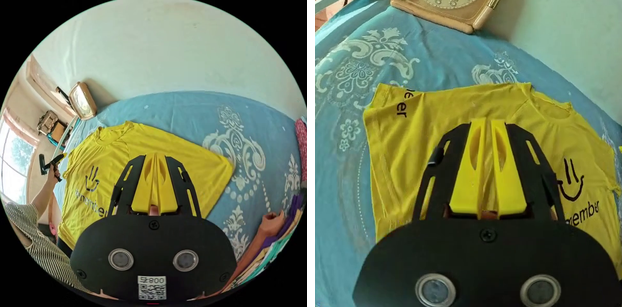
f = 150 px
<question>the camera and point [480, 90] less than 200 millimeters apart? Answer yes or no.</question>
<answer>no</answer>
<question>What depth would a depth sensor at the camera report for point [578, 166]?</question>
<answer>495 millimeters</answer>
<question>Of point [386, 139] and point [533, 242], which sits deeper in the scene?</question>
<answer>point [386, 139]</answer>
